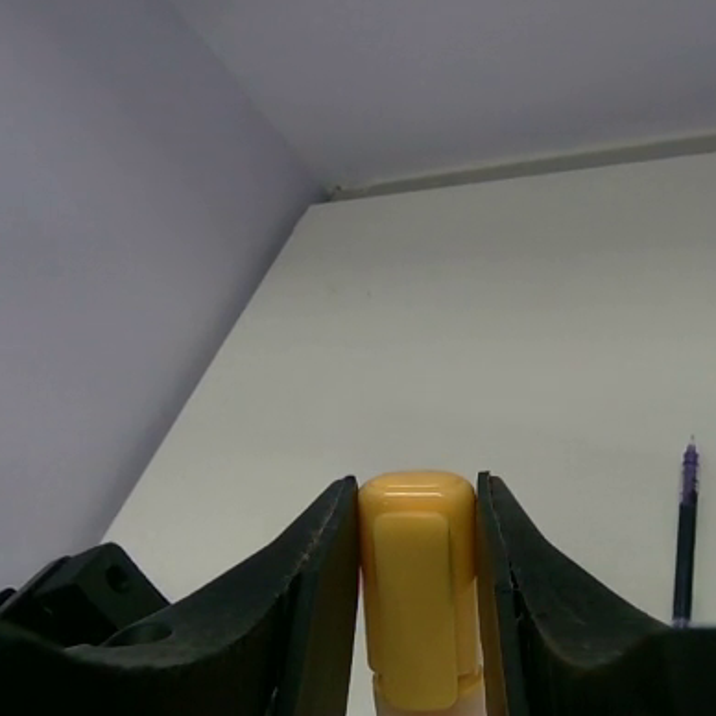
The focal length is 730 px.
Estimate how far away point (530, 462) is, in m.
0.479
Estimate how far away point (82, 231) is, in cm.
67.0
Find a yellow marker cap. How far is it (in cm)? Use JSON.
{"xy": [414, 513], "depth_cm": 13.5}
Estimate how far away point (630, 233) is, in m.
0.550
